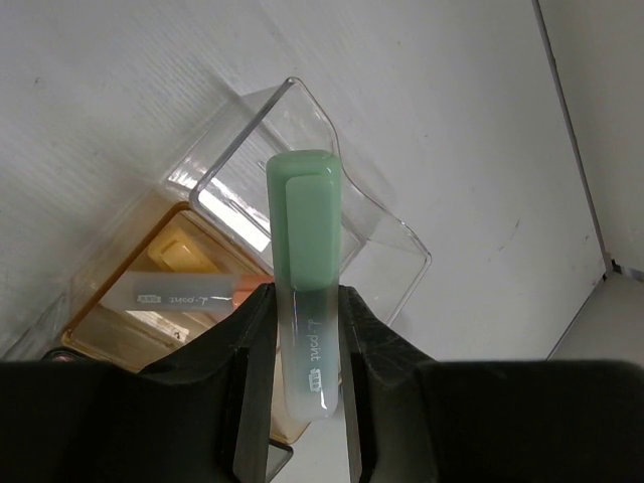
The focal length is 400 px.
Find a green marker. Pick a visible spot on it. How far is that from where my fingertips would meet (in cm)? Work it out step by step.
Where the fingertips would meet: pixel (309, 290), depth ≈ 14.9 cm
Green marker: pixel (305, 178), depth ≈ 11.4 cm
Ahead = object depth − fingertip depth = 11.4 − 14.9 = -3.5 cm
Right of the fingertips ≈ 0.0 cm
Down from the fingertips ≈ -3.6 cm
Distance = √(ahead² + right² + down²) = √((-3.5)² + 0.0² + (-3.6)²) = 5.0 cm
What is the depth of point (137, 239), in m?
0.227
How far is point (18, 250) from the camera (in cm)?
20.0
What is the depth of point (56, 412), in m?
0.031
